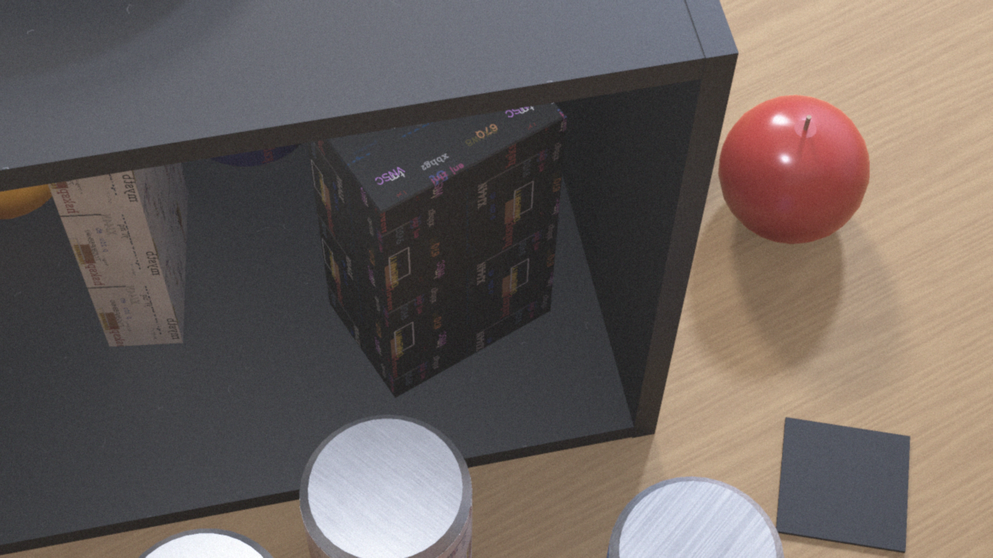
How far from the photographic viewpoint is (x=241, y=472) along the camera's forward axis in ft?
2.686

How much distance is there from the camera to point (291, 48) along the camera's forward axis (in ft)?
1.916

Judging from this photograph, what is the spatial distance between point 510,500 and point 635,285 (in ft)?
0.439

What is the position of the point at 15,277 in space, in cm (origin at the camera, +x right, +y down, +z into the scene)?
(-25.3, -0.1, 87.5)

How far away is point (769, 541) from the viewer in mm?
699

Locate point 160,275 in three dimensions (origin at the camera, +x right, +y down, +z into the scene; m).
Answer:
(-0.161, -0.002, 0.798)

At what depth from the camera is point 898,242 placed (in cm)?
90.9

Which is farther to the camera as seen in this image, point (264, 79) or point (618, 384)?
point (618, 384)

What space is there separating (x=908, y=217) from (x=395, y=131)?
338 mm

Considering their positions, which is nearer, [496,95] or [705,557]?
[496,95]

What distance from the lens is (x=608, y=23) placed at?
23.31 inches

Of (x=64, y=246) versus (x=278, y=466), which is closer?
(x=278, y=466)

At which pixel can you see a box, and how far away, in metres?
[440,235], 0.740 metres

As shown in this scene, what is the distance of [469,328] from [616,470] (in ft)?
0.339

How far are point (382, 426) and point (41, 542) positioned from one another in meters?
0.199

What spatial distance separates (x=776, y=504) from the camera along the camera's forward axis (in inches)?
32.57

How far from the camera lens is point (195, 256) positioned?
2.899 ft

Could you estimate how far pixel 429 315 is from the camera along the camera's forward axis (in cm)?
79.3
